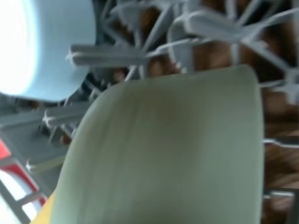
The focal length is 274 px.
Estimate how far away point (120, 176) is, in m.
0.07
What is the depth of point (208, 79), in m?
0.08
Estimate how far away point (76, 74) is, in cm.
21.3
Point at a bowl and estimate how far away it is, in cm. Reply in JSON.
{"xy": [160, 185], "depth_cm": 6.8}
